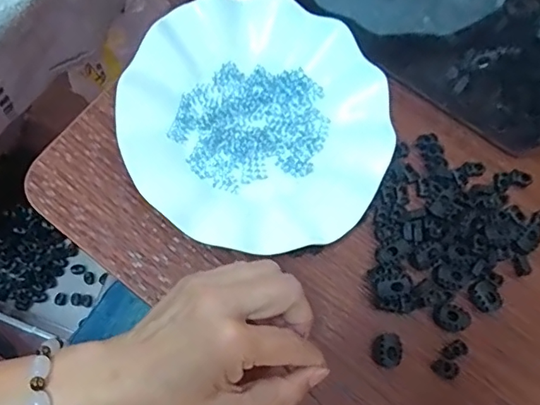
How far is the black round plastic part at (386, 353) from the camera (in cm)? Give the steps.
Endpoints: (386, 332), (386, 368)
True size ≈ 2.4 cm
Size in the image = 368 − 332 = 36 px
Focal length ≈ 490 px
Depth = focal length × true size ÷ size in the image = 490 × 2.4 ÷ 36 = 32.7 cm
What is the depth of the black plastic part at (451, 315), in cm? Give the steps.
Endpoints: (432, 317), (470, 317)
True size ≈ 2.6 cm
Size in the image = 470 − 432 = 38 px
Depth = focal length × true size ÷ size in the image = 490 × 2.6 ÷ 38 = 33.5 cm
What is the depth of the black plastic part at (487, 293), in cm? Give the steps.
Endpoints: (468, 298), (502, 298)
True size ≈ 2.3 cm
Size in the image = 502 − 468 = 34 px
Depth = focal length × true size ÷ size in the image = 490 × 2.3 ÷ 34 = 33.1 cm
